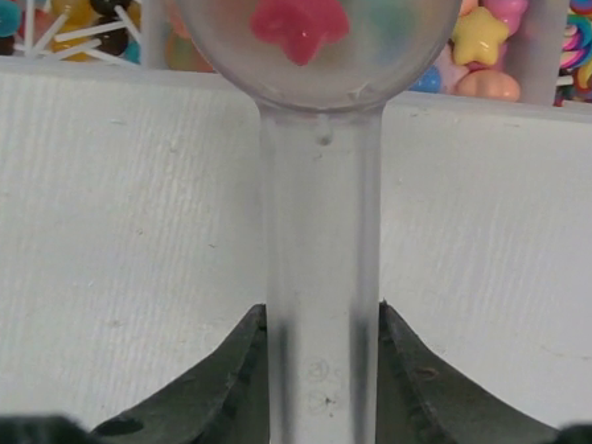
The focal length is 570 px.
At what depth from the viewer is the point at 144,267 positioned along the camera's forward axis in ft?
0.84

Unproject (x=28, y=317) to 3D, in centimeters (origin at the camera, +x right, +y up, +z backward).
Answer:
(-11.8, -4.3, -25.6)

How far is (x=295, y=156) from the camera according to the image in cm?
11.4

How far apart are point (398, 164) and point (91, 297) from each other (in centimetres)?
14.9

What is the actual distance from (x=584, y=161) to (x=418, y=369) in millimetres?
212

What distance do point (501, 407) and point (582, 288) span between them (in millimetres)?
225

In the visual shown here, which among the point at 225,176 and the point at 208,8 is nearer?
the point at 208,8

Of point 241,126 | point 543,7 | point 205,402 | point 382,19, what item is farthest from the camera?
point 241,126

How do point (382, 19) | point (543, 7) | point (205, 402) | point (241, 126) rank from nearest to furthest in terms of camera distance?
point (205, 402)
point (382, 19)
point (543, 7)
point (241, 126)

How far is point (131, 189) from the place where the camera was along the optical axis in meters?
0.25

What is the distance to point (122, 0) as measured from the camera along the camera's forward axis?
222 mm

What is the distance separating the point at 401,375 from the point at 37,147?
0.20m

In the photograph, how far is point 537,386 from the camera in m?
0.28

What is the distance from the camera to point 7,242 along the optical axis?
0.822 ft

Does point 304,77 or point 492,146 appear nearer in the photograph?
point 304,77

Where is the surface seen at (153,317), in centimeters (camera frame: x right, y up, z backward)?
(-6.4, -4.4, -26.1)

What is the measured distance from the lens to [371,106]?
111 millimetres

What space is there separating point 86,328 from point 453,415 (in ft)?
0.71

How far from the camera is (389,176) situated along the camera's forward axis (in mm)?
258

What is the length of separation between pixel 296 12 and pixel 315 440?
90 millimetres

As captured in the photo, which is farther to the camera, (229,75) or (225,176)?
(225,176)

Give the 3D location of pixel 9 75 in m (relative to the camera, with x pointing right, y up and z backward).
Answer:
(-0.116, 0.059, -0.241)

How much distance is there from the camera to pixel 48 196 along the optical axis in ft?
0.82
